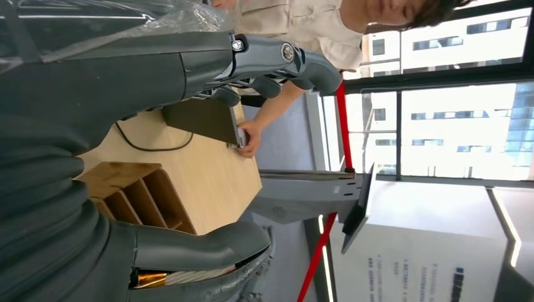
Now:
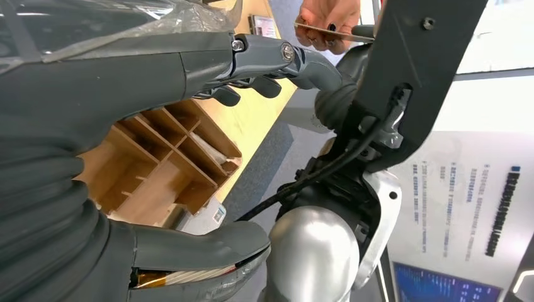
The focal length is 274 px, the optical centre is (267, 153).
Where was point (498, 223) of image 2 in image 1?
out of view
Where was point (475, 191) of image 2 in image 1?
[426, 290]
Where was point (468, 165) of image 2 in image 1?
[419, 263]
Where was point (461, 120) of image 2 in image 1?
[410, 219]
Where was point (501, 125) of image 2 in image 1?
[444, 227]
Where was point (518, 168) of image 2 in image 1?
[462, 270]
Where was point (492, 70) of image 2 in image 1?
[434, 176]
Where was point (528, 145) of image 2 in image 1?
[467, 248]
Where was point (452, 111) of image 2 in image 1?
[402, 209]
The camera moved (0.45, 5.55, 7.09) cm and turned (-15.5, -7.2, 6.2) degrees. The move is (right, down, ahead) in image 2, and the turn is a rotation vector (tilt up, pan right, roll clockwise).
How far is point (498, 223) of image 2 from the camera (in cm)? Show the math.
In image 1: out of view, so can't triangulate
Estimated depth: about 238.6 cm
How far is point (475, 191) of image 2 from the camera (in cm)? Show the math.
In image 1: (426, 290)
Lens distortion: small
Without the rotation = (426, 290) rotated by (15.5, 7.2, -6.2) degrees = (470, 195)
Disparity in x = 470 - 475 = -5 px, too small to triangulate
Estimated depth: about 230.5 cm
